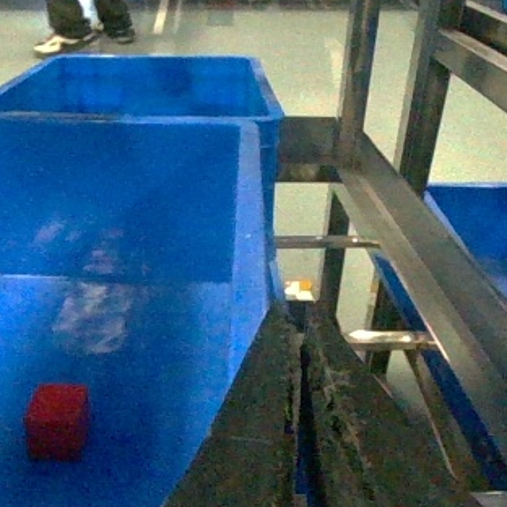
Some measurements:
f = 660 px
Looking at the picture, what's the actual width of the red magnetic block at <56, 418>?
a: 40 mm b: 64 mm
a
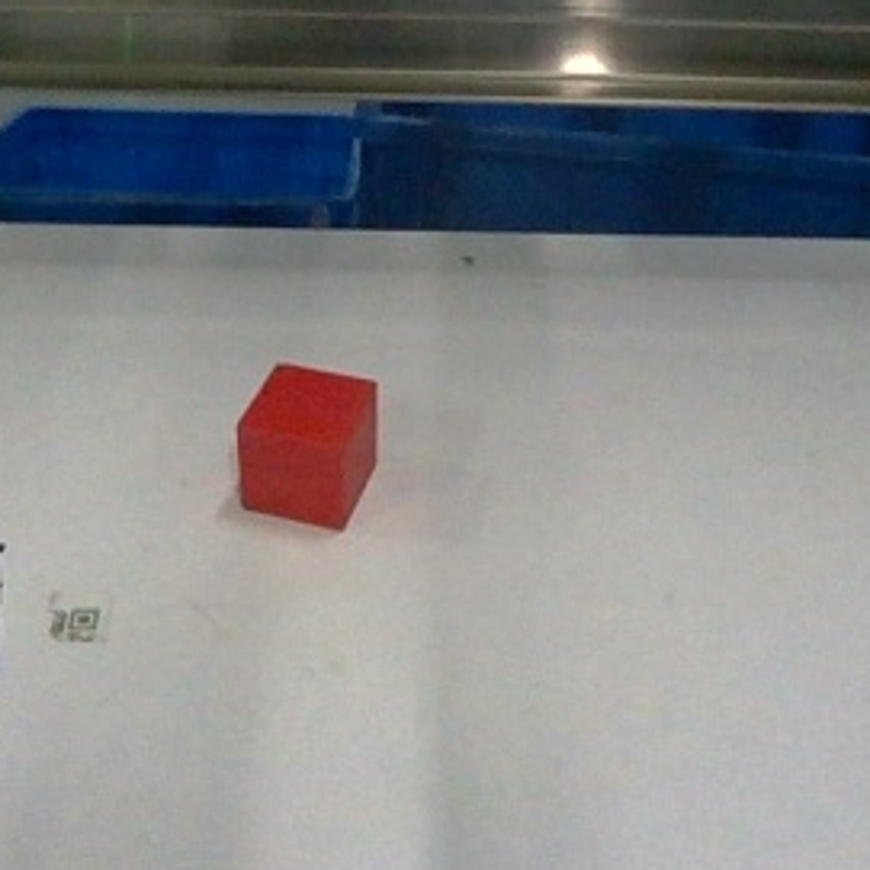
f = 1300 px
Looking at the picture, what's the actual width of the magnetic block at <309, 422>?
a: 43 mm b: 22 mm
a
